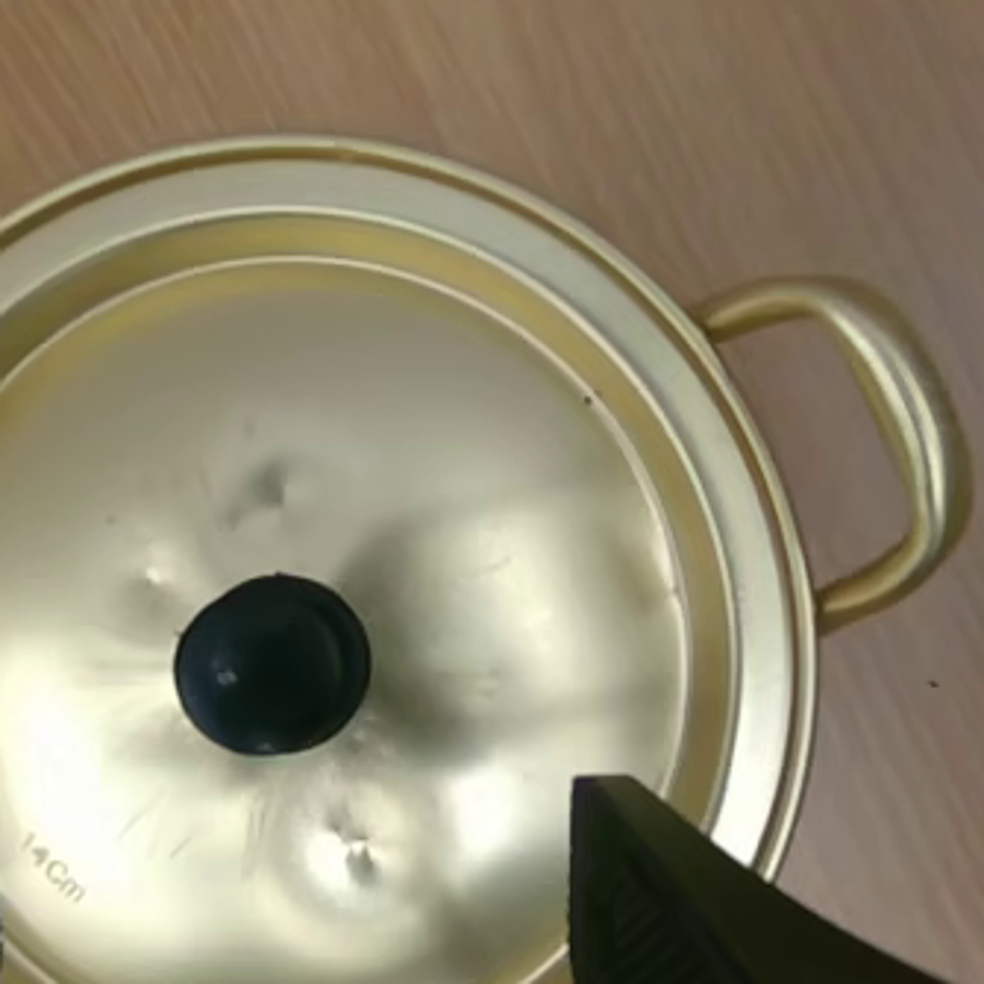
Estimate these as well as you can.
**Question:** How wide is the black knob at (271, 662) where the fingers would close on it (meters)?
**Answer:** 0.028 m

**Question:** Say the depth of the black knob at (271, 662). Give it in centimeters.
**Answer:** 15.9 cm

